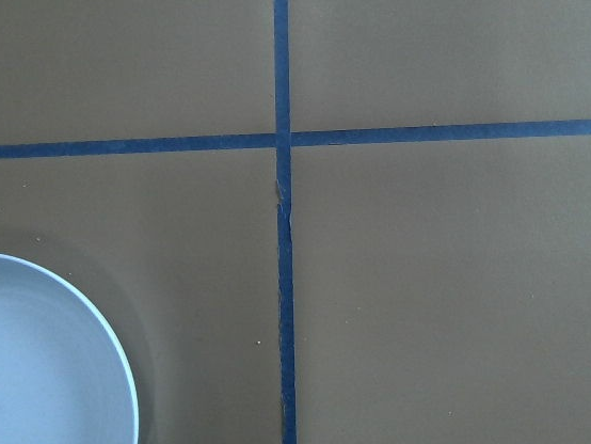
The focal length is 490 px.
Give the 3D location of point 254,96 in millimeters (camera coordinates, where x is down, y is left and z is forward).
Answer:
(-89, 29, 349)

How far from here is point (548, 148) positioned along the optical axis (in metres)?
0.325

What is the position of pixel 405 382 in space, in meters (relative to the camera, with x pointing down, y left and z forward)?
(0.110, -0.076, 0.337)

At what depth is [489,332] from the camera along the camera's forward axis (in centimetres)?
33.0

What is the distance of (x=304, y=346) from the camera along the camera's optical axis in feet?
1.133

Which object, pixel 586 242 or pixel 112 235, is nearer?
pixel 586 242

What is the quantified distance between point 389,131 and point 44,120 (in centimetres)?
25.2

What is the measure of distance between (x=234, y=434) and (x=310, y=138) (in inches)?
8.48

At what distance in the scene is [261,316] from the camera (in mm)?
349

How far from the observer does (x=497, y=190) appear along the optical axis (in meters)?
0.329

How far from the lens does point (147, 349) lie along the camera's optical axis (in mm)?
360

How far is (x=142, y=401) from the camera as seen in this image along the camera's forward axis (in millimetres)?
361

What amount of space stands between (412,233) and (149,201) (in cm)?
18.8

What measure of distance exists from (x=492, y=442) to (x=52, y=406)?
1.015ft

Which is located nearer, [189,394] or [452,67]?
[452,67]

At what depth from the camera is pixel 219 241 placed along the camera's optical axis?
0.353m

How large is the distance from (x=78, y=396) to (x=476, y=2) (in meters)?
0.393

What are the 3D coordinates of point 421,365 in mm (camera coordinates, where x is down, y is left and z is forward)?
(98, -86, 336)

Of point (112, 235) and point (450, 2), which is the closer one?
point (450, 2)

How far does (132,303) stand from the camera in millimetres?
361

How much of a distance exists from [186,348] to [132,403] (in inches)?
1.91
